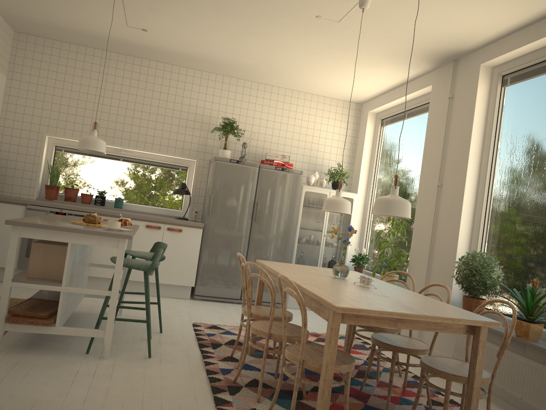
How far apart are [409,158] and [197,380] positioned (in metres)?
3.70

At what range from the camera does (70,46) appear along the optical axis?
5836 mm

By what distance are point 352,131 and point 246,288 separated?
4.17m

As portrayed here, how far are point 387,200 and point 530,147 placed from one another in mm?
1862

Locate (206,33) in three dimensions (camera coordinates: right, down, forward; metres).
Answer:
(-0.69, -1.73, 4.88)

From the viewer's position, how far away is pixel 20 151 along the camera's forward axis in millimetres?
5702

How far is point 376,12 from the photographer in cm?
386

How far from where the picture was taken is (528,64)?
3902 mm

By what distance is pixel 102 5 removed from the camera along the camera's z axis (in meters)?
4.53

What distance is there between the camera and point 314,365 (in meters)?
2.40

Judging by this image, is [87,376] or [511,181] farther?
[511,181]

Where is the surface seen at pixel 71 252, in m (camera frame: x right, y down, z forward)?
(-1.40, 0.35, 3.27)

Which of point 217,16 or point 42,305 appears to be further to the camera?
point 217,16

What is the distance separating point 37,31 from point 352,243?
15.5ft

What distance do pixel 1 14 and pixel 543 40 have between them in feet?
17.5

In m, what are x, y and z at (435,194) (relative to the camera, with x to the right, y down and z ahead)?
(1.60, -0.07, 4.67)

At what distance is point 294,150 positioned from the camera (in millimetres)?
6521

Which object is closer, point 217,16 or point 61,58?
point 217,16

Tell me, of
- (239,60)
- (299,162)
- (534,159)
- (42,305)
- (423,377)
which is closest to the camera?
(423,377)

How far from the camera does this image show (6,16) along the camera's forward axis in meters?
5.22

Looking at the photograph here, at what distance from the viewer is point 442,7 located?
11.9 feet

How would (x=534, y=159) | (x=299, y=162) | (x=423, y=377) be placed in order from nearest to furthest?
(x=423, y=377)
(x=534, y=159)
(x=299, y=162)

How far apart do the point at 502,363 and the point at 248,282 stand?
192 cm
